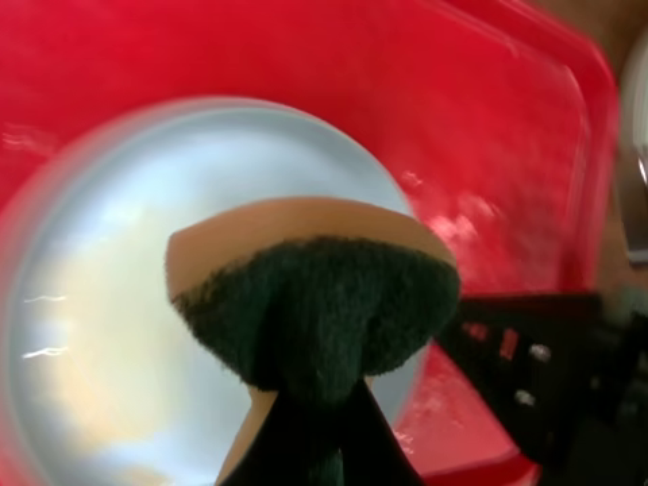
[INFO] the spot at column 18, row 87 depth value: 15.4 cm.
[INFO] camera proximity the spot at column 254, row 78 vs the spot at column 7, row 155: The spot at column 7, row 155.
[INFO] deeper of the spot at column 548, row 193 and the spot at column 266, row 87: The spot at column 548, row 193.
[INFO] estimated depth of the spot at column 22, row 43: 15.3 cm.
